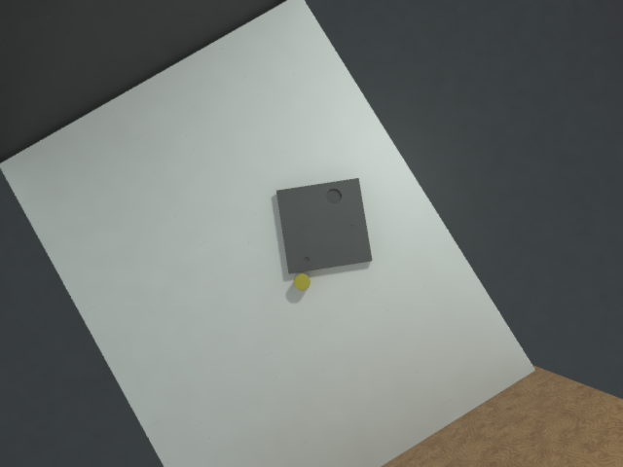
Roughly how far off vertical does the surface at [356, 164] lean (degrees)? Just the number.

90

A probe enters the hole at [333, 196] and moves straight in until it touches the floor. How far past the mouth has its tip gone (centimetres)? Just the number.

1.0

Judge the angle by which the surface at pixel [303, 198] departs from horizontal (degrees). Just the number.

0

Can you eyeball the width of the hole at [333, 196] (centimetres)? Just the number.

3.4

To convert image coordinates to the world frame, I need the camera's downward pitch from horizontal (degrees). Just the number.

85

